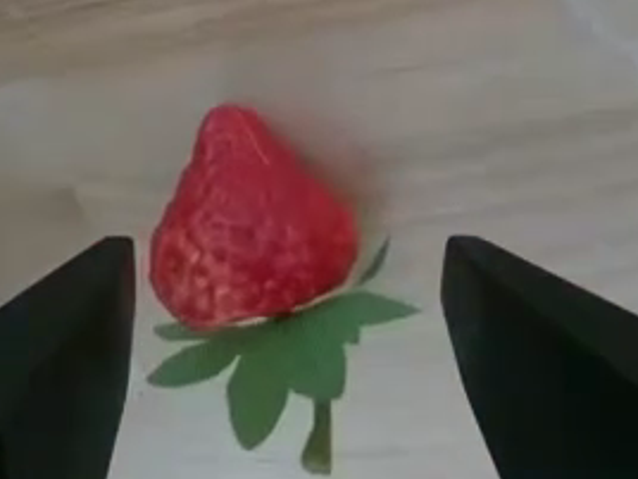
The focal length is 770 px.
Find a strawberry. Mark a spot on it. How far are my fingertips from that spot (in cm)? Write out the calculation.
Where the fingertips would meet: pixel (296, 277), depth ~ 11.0 cm
Strawberry: pixel (248, 229), depth ~ 11.2 cm
Ahead = object depth - fingertip depth = 11.2 - 11.0 = 0.2 cm
Right of the fingertips ~ -0.7 cm
Down from the fingertips ~ -0.6 cm
Straight-line distance = sqrt(ahead**2 + right**2 + down**2) = sqrt(0.2**2 + (-0.7)**2 + (-0.6)**2) = 0.9 cm
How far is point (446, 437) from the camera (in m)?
0.146
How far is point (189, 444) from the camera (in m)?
0.168
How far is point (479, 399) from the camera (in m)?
0.095
